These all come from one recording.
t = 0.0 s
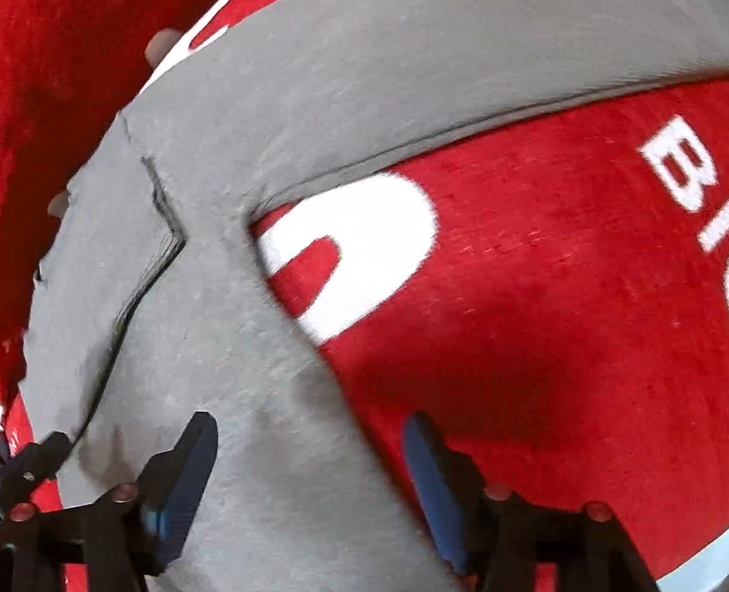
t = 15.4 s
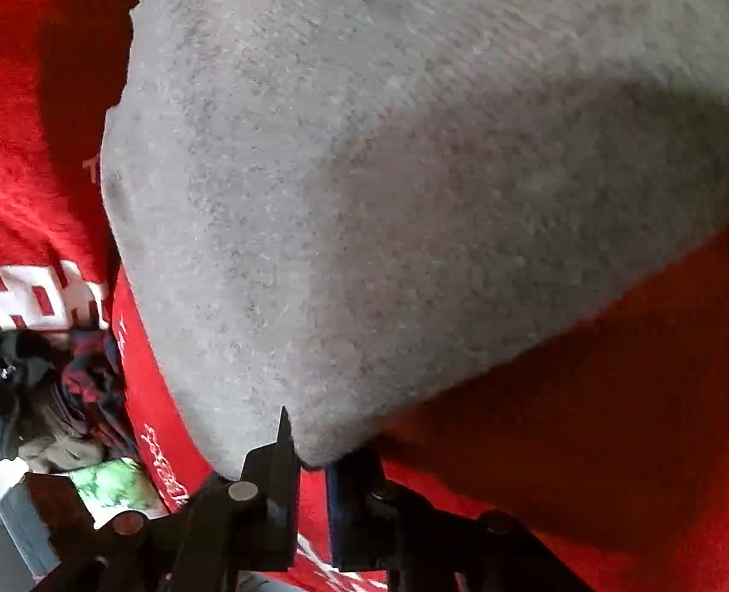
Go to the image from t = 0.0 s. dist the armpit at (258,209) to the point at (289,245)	2.9 centimetres
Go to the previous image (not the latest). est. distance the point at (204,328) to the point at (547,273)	17.2 centimetres
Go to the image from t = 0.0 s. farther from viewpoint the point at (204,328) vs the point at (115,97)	the point at (115,97)
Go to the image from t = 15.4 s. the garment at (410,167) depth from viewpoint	8.1 centimetres
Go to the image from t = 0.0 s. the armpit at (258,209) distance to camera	18.1 centimetres
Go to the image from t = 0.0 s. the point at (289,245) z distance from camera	17.2 centimetres
